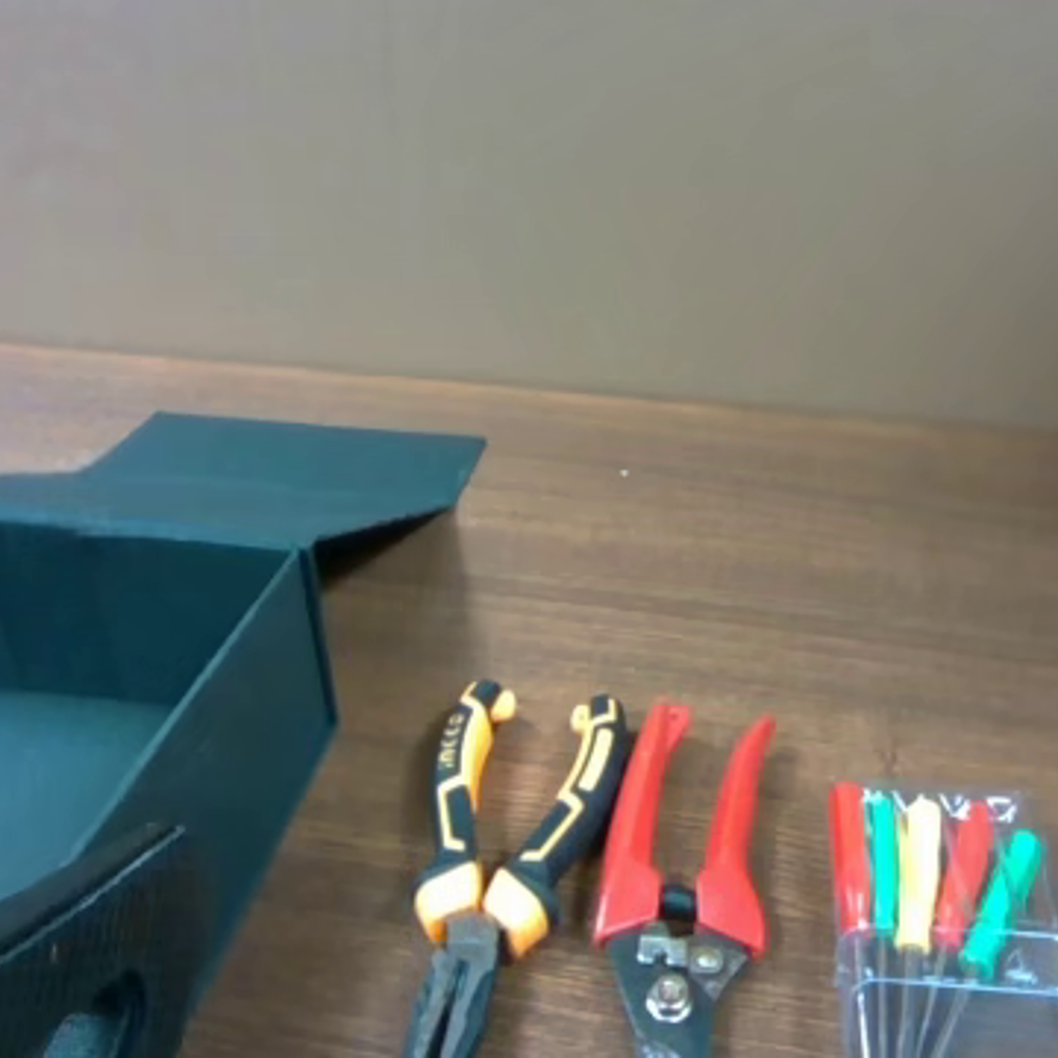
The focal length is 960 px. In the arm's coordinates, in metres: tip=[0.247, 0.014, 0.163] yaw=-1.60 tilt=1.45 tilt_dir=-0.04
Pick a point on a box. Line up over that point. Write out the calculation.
Box: at (39, 662)
Where the gripper would land: below the picture
Error right in the picture ~ -0.224 m
Error up in the picture ~ 0.208 m
Picture right, in the arm's axes = (cos(yaw), sin(yaw)) = (cos(-1.60), sin(-1.60)) = (-0.029, -1.000)
Picture up, in the arm's axes = (-sin(yaw), cos(yaw)) = (1.000, -0.029)
Move = error right * picture right + error up * picture up = -0.224 * (-0.029, -1.000) + 0.208 * (1.000, -0.029) = (0.214, 0.218) m
New position = tip + move = (0.247, 0.014) + (0.214, 0.218) = (0.461, 0.232) m
Distance to move = sqrt(0.214**2 + 0.218**2) = 0.305 m
Lined up before the move (within 0.02 m)? 0.305 >= 0.02, so no
